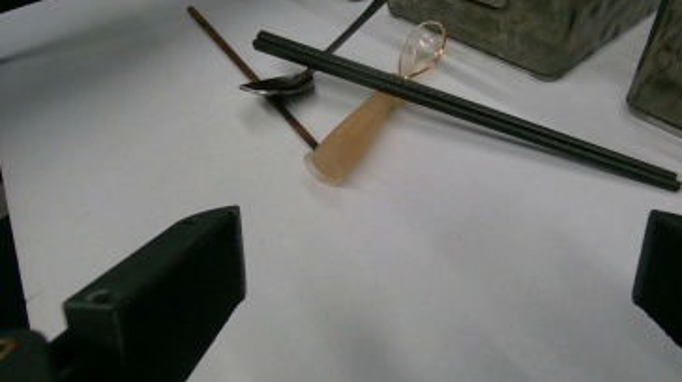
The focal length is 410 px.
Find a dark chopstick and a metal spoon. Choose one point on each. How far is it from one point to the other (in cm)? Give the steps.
Dark chopstick: pixel (272, 44), depth ~ 24.1 cm
Metal spoon: pixel (287, 85), depth ~ 24.2 cm
Gap in the image plane ~ 2.6 cm
Depth gap = 24.2 - 24.1 = 0.1 cm
Straight-line distance = sqrt(gap in the image plane**2 + depth gap**2) = sqrt(2.6**2 + 0.1**2) = 2.6 cm
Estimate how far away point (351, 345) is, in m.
0.142
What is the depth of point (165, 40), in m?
0.331
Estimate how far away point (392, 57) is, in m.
0.266
